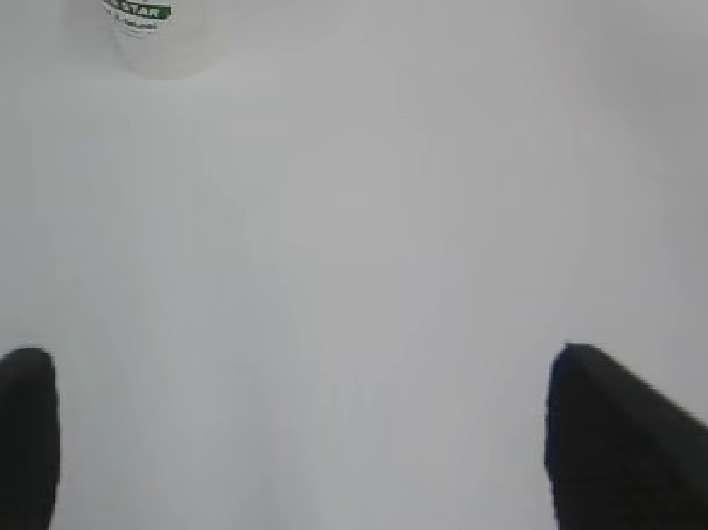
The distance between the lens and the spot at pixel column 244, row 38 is 500 millimeters.
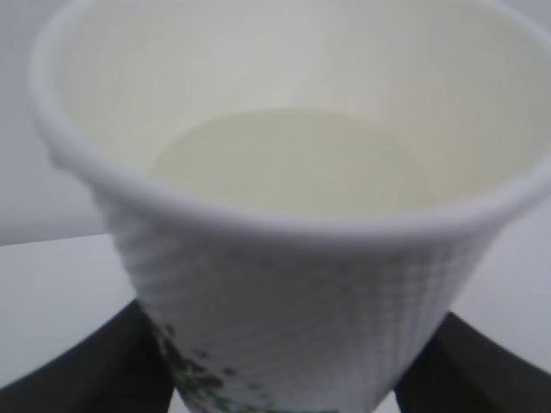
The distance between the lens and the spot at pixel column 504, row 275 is 296 millimeters.
